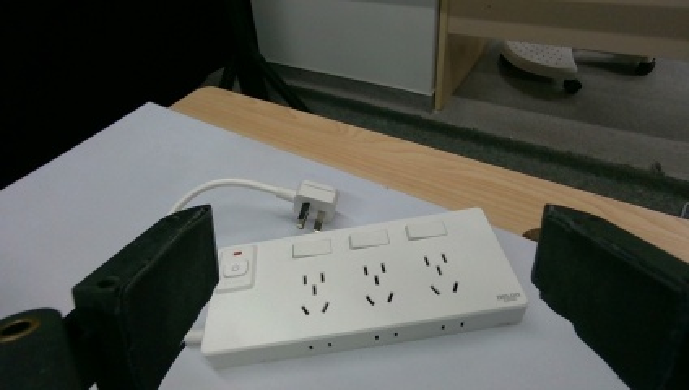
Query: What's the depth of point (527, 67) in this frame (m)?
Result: The depth is 1.518 m.
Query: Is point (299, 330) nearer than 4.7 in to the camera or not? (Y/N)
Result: N.
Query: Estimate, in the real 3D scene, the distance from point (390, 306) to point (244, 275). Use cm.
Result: Approximately 10.9 cm.
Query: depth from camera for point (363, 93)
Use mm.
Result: Close to 1631 mm.
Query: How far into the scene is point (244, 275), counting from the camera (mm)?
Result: The depth is 260 mm.
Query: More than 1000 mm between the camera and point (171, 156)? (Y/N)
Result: N.
